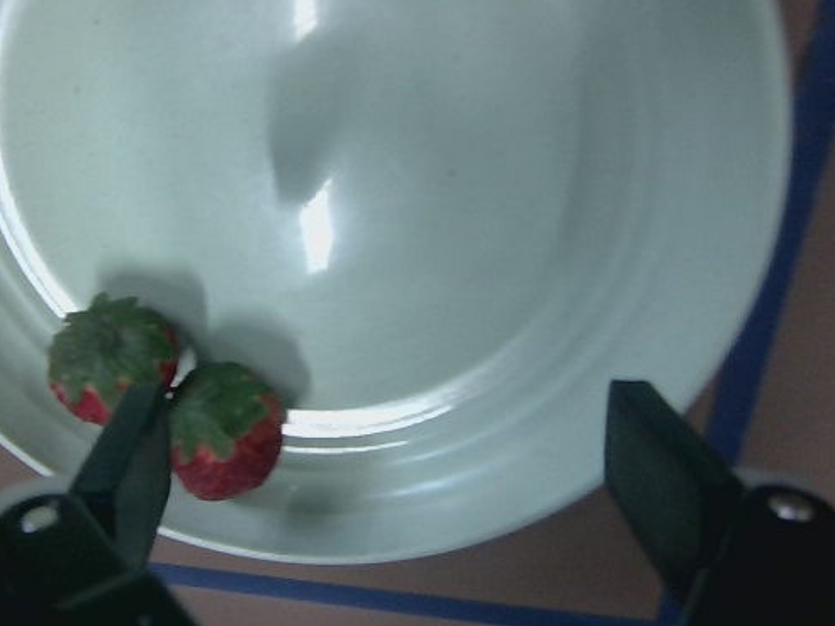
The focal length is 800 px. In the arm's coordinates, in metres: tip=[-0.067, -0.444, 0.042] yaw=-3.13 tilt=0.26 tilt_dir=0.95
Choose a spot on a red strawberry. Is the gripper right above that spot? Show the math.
Red strawberry: pixel (226, 416)
Spot straight below the gripper: (403, 315)
Offset right in the picture ~ -0.041 m
Offset up in the picture ~ -0.023 m
Picture right, in the arm's axes = (cos(yaw), sin(yaw)) = (cos(-3.13), sin(-3.13)) = (-1.000, -0.012)
Picture up, in the arm's axes = (-sin(yaw), cos(yaw)) = (0.012, -1.000)
Move = offset right * picture right + offset up * picture up = -0.041 * (-1.000, -0.012) + (-0.023) * (0.012, -1.000) = (0.041, 0.023) m
Goal = tip + move = (-0.067, -0.444) + (0.041, 0.023) = (-0.026, -0.421) m
Length of the move = sqrt(0.041**2 + 0.023**2) = 0.047 m
Lined up (within 0.02 m)? 0.047 >= 0.02, so no
